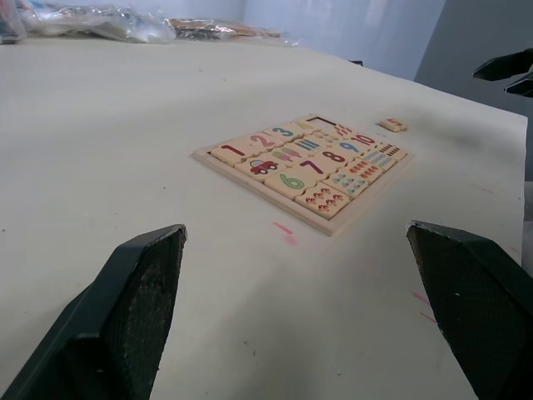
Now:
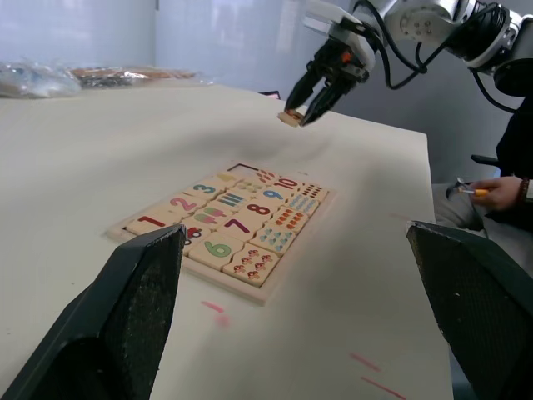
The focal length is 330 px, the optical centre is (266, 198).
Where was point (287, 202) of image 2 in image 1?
[363, 155]
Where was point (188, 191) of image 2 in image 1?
[268, 131]
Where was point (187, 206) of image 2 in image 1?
[266, 143]
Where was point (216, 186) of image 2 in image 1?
[295, 131]
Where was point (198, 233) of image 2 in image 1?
[275, 167]
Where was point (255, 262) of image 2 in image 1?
[326, 198]
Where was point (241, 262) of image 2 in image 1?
[313, 196]
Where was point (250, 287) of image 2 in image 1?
[319, 218]
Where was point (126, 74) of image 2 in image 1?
[216, 27]
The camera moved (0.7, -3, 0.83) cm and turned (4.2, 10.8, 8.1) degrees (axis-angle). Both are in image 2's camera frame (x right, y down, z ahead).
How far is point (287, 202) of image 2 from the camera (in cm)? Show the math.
Match in image 1: (363, 155)
Lens distortion: small
Without the rotation = (363, 155) rotated by (-4.2, -10.8, -8.1) degrees = (293, 172)
Shift in y = 172 - 202 = -30 px
Pixels from centre = 172 - 198 = -26 px
Depth = (focal length · move down - pixels from centre · move ahead) / shift = (330 · (-3) - (-26) · 0.83) / (-30) = (-990 - (-21.58)) / (-30) = -968.42 / (-30) = 32.3 cm
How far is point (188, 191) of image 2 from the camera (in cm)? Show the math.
Match in image 1: (268, 131)
Lens distortion: small
Without the rotation = (268, 131) rotated by (-4.2, -10.8, -8.1) degrees = (198, 160)
Shift in y = 160 - 191 = -31 px
Pixels from centre = 160 - 198 = -38 px
Depth = (focal length · move down - pixels from centre · move ahead) / shift = (330 · (-3) - (-38) · 0.83) / (-31) = (-990 - (-31.54)) / (-31) = -958.46 / (-31) = 30.9 cm
